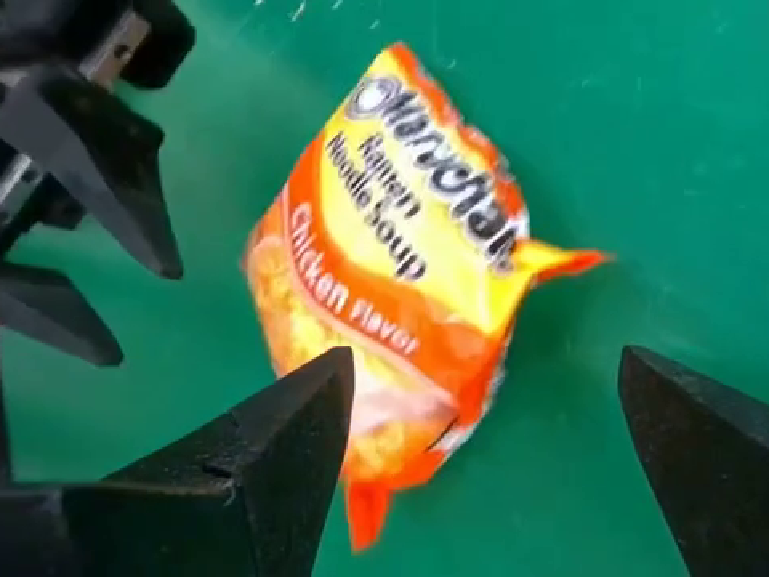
[INFO] tool tip to the packet at pixel [407, 313] (cm): 3.9
